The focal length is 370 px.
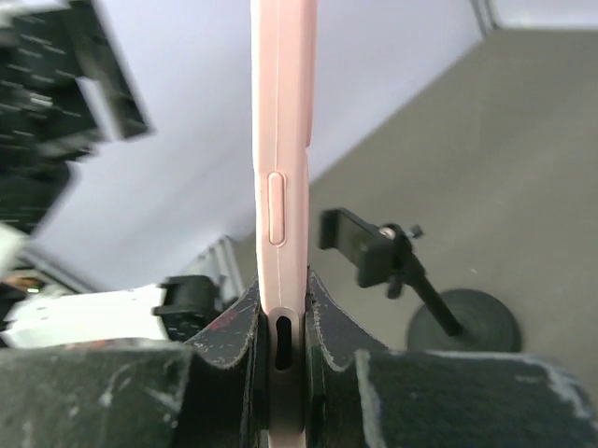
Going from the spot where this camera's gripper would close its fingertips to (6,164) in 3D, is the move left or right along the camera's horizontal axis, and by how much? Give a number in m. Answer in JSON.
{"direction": "left", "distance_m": 0.193}

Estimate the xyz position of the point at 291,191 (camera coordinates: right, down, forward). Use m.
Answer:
(-0.002, -0.008, 0.084)

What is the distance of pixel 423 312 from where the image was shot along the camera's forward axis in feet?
1.345

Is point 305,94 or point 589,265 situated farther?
point 589,265

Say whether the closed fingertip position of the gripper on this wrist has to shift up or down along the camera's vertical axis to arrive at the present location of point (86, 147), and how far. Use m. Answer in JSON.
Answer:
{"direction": "up", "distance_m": 0.080}

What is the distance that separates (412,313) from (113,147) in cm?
58.4

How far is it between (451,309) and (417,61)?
0.576 metres

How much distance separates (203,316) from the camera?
47.0 centimetres

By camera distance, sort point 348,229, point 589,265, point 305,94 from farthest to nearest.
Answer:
point 589,265
point 348,229
point 305,94

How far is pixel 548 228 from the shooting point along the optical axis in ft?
1.325

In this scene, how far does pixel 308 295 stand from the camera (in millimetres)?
110

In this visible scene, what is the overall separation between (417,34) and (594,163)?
0.455 m

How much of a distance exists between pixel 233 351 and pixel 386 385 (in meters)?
0.045

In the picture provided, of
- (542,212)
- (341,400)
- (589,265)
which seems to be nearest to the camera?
(341,400)

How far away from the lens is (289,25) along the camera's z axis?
7.0 centimetres

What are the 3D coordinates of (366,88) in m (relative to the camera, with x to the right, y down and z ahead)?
(0.140, -0.287, 0.753)

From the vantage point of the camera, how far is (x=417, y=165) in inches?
23.71

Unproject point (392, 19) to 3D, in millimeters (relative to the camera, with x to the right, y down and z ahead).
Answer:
(182, -404, 704)

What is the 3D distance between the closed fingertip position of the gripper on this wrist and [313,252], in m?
0.464

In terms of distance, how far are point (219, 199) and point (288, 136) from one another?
0.719 m

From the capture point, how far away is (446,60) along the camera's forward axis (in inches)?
30.53

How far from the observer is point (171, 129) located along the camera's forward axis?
0.680 m

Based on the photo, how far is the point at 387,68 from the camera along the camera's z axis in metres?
0.747

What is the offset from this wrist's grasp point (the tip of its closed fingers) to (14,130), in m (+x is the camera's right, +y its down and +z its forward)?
(-0.188, -0.085, 0.095)

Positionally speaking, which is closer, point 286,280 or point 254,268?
point 286,280

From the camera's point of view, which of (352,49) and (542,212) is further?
(352,49)

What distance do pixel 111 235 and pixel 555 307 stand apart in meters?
0.745
